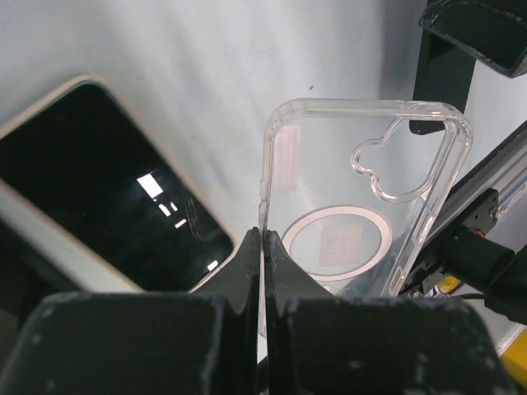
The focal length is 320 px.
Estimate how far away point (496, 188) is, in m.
0.446
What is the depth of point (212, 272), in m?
0.238
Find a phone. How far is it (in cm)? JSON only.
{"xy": [76, 155], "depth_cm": 16.7}
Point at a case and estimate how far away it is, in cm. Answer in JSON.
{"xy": [352, 203], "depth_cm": 15.7}
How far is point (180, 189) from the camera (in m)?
0.202
